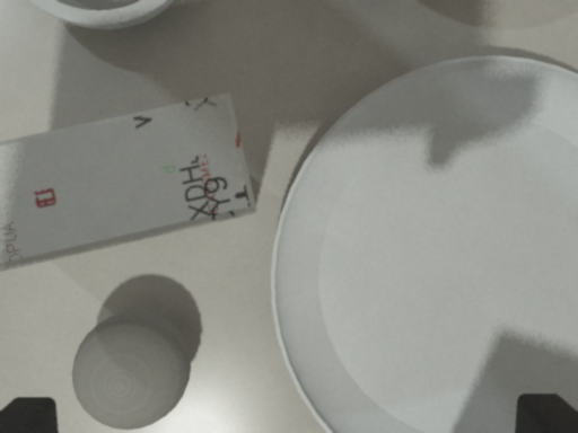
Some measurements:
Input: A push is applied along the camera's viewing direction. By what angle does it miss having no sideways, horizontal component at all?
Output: 4 deg
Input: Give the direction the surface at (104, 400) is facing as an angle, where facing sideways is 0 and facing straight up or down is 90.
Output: 68 deg
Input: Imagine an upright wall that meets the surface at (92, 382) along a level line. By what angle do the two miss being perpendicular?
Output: 28 deg
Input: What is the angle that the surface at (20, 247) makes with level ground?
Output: 0 deg
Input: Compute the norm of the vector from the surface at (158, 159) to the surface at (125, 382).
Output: 4.6 inches
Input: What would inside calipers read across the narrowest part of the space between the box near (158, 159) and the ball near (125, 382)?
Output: 0.9 inches
